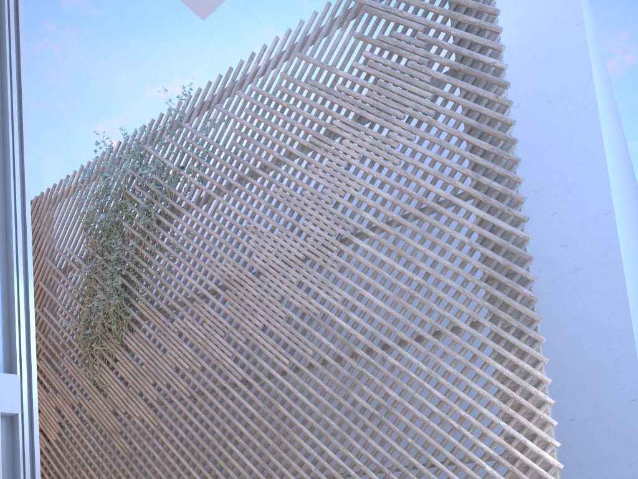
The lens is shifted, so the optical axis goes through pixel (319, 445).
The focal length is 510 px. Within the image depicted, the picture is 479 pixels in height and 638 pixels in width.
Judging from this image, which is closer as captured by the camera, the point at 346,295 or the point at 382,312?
the point at 346,295

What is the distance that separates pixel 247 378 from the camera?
3.71 m

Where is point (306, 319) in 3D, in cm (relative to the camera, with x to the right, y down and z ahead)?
(-12, -123, 498)

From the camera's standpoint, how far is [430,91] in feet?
10.1

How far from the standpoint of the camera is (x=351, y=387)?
3335 mm

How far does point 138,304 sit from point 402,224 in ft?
7.87

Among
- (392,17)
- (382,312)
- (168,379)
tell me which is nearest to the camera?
(392,17)

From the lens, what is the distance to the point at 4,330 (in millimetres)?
2205

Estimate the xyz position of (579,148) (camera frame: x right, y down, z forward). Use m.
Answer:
(1.80, -2.05, 3.54)

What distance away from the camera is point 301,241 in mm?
3514

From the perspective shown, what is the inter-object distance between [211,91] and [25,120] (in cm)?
227

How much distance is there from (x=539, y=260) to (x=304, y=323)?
1766 mm

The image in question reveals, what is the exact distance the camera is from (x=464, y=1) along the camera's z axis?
9.79 feet

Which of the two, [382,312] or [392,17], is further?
[382,312]

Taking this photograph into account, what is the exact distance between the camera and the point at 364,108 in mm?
3305

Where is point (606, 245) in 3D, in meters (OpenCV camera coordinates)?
(1.92, -1.34, 3.42)

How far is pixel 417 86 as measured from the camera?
3.13 meters

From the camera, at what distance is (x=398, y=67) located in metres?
3.19

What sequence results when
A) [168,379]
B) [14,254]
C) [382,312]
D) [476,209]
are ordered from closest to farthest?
1. [14,254]
2. [476,209]
3. [168,379]
4. [382,312]

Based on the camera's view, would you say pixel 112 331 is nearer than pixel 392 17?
No

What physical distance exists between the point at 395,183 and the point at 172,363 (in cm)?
214

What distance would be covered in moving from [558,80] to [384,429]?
2808 millimetres

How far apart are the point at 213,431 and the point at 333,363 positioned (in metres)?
1.17
